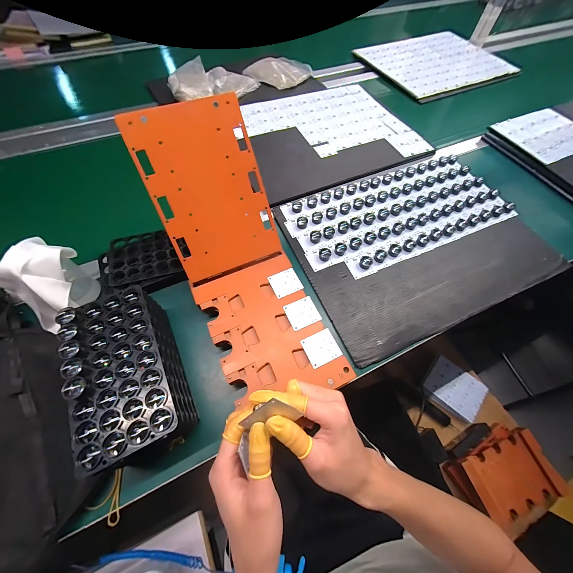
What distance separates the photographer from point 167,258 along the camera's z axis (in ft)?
1.390

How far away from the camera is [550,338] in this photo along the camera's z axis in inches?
43.87

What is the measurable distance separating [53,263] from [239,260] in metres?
0.250

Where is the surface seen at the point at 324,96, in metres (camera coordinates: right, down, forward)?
(0.113, -0.564, 0.723)

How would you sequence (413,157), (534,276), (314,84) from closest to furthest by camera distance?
(534,276), (413,157), (314,84)

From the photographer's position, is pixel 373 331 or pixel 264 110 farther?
pixel 264 110

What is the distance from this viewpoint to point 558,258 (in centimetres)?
46.8

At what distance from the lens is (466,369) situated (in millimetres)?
862

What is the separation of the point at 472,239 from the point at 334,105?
1.724 feet

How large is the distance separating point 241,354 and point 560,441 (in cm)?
195.7

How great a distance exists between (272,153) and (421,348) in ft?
2.810

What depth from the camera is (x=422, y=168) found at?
575mm

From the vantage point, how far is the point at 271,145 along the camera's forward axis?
1.968ft

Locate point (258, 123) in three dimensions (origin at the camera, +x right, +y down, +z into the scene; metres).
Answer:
(-0.073, -0.433, 0.647)

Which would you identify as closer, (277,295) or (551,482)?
(277,295)

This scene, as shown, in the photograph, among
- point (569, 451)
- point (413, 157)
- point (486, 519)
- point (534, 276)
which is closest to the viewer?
point (486, 519)

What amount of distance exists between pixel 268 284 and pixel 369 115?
0.606m

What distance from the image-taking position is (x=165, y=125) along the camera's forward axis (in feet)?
1.042

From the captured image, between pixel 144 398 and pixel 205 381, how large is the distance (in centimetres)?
10.4

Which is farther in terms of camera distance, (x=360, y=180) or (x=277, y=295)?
(x=360, y=180)

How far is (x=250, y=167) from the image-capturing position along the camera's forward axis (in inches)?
14.46

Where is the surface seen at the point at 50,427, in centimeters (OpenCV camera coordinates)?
(-31.0, 18.5, 32.0)

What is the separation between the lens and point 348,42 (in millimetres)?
1747
